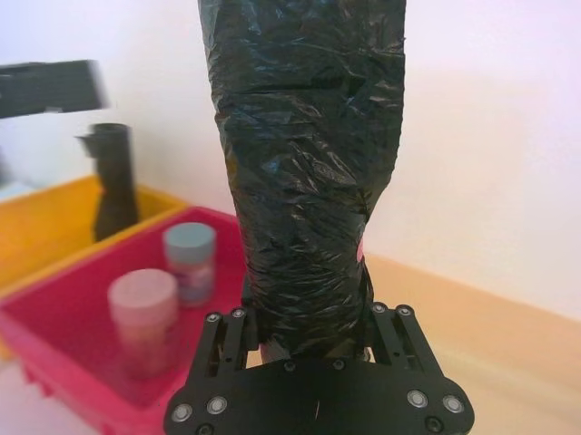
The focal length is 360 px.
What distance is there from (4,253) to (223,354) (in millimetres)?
430

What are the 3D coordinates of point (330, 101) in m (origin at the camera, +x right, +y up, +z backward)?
(0.010, 0.030, -0.092)

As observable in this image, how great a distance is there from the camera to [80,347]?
0.321 m

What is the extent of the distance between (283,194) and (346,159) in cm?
2.0

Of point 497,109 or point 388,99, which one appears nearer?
point 388,99

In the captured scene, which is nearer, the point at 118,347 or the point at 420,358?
the point at 420,358

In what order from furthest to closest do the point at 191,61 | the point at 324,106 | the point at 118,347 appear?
1. the point at 191,61
2. the point at 118,347
3. the point at 324,106

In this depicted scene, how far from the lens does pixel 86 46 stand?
450mm

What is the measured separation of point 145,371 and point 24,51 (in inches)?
19.95

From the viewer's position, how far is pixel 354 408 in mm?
98

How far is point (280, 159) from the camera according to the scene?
98 millimetres

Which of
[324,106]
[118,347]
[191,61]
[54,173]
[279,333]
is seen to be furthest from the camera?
[54,173]

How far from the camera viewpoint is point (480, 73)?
0.265 meters

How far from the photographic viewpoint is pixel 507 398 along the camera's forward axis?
309mm

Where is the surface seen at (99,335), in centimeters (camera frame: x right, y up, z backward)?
(-18.1, -11.2, -33.3)

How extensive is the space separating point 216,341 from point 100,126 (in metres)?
0.353

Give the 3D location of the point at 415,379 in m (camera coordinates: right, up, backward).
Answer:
(0.037, -0.049, -0.106)

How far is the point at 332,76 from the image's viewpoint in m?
0.089

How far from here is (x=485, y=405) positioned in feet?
0.984

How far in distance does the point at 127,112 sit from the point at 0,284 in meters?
0.245

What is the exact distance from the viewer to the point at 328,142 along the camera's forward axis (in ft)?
0.316

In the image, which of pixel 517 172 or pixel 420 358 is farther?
pixel 517 172

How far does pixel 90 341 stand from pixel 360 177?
12.99 inches
